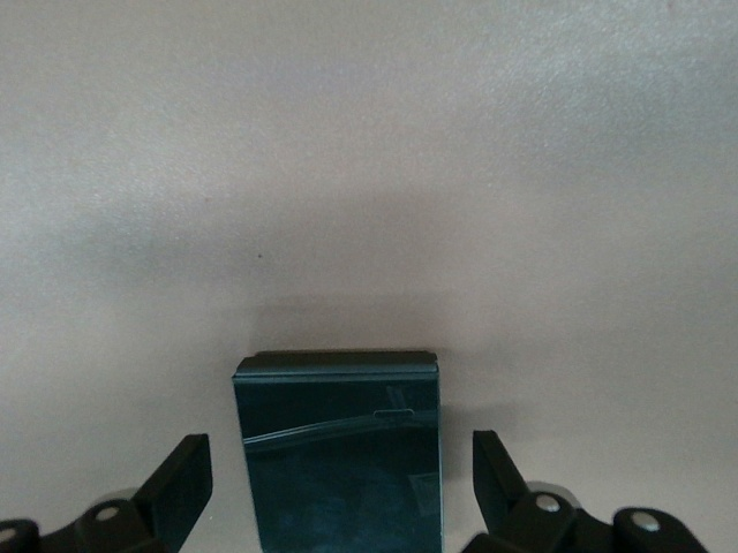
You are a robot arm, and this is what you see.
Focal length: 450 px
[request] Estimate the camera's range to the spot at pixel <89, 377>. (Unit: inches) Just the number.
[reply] 6.8
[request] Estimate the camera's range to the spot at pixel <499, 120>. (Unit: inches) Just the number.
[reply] 5.4
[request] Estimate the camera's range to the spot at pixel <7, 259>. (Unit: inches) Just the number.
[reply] 6.4
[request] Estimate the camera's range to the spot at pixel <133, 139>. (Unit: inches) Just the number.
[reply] 5.8
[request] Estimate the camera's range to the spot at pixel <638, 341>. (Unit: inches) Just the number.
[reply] 6.0
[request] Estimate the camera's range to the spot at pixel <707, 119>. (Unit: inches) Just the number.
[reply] 5.2
